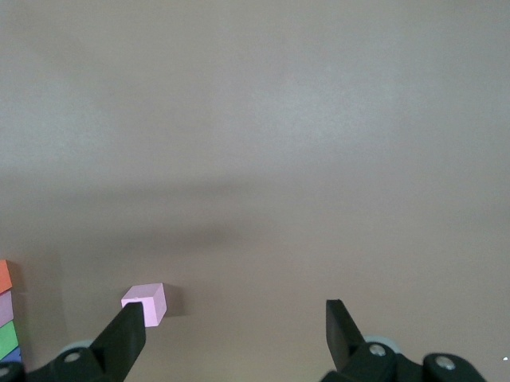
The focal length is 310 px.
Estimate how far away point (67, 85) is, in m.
0.564
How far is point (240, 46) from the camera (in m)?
0.547
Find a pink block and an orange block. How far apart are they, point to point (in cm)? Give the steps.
Pink block: pixel (149, 294), depth ≈ 58.0 cm
Orange block: pixel (5, 284), depth ≈ 61.7 cm
Difference in the image plane ≈ 30.3 cm
Depth difference = 61.7 − 58.0 = 3.7 cm
Total distance = √(difference in the image plane² + depth difference²) = √(30.3² + 3.7²) = 30.5 cm
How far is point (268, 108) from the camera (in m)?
0.565
